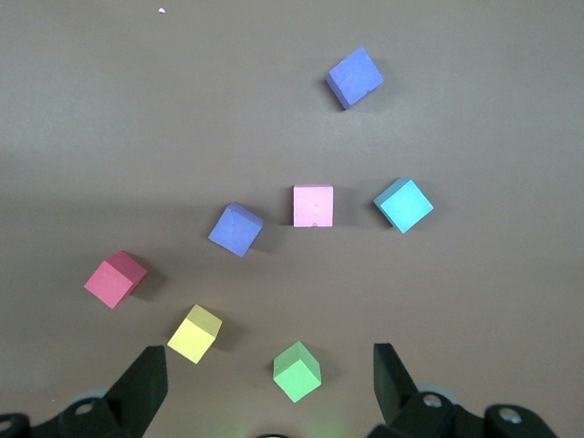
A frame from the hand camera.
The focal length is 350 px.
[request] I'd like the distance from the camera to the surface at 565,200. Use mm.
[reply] It's roughly 587 millimeters from the lens.
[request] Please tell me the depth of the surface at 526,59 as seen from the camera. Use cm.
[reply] That's 54.8 centimeters.
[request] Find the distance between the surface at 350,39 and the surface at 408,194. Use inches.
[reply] Somewhere around 10.2 inches.
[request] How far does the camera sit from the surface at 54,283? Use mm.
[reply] 629 millimeters, roughly.
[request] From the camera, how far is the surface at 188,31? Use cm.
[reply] Close to 54.8 centimeters.
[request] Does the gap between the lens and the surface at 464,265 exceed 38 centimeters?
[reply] Yep
